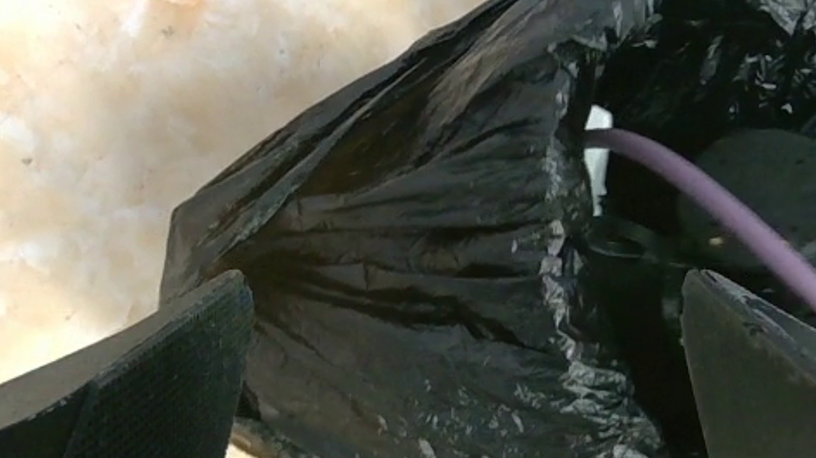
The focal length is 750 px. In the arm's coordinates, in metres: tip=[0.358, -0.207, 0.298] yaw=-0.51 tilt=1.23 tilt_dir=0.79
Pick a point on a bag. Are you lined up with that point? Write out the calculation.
Bag: at (441, 408)
Where the gripper would land if lowered vertically: (121, 353)
Gap right in the image ≈ 0.037 m
Gap up in the image ≈ -0.024 m
Image right, in the arm's axes = (cos(yaw), sin(yaw)) = (cos(-0.51), sin(-0.51)) = (0.873, -0.488)
Image up, in the arm's axes = (-sin(yaw), cos(yaw)) = (0.488, 0.873)
Move = gap right × image right + gap up × image up = 0.037 × (0.873, -0.488) + (-0.024) × (0.488, 0.873) = (0.021, -0.039) m
Target = tip + move = (0.358, -0.207) + (0.021, -0.039) = (0.379, -0.246) m
Length of the move = √(0.021² + (-0.039)²) = 0.044 m
Lined up (within 0.02 m)? 0.044 ≥ 0.02, so no
